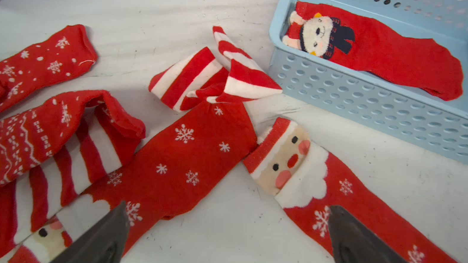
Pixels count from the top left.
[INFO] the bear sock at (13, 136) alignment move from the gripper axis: 214 mm left, 27 mm down
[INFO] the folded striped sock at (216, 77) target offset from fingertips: 18 mm left, 6 mm up, 168 mm forward
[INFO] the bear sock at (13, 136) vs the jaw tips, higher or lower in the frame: higher
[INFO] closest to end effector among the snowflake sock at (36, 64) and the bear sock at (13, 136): the bear sock
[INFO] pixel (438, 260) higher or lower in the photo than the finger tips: lower
